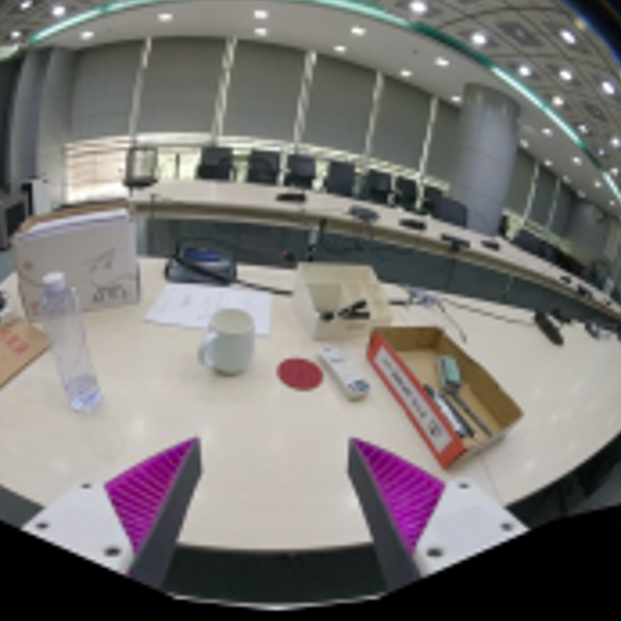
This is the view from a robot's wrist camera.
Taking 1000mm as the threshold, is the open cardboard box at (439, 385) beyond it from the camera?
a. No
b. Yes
a
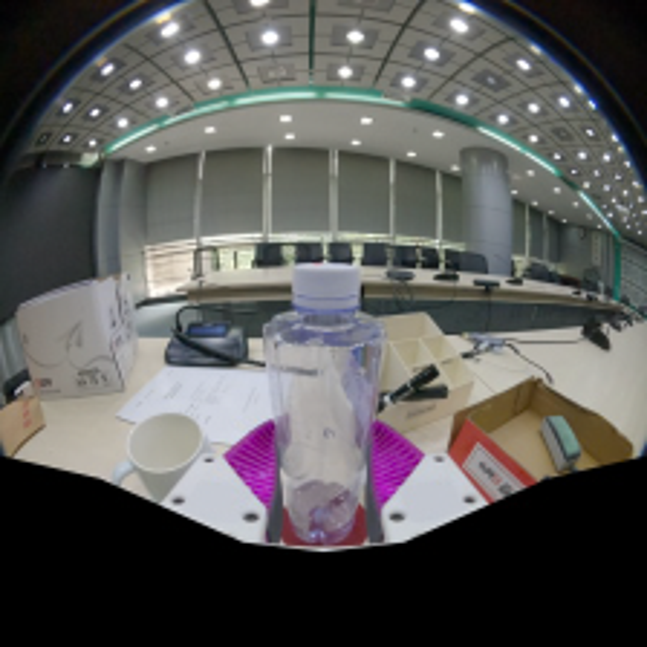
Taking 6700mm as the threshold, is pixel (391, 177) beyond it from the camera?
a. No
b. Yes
a
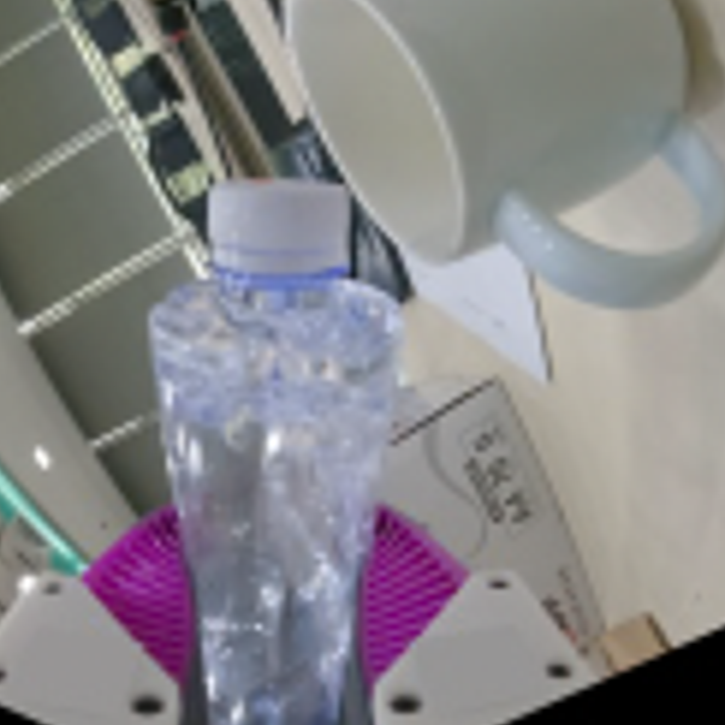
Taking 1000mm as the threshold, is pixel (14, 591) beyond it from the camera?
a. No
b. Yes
b
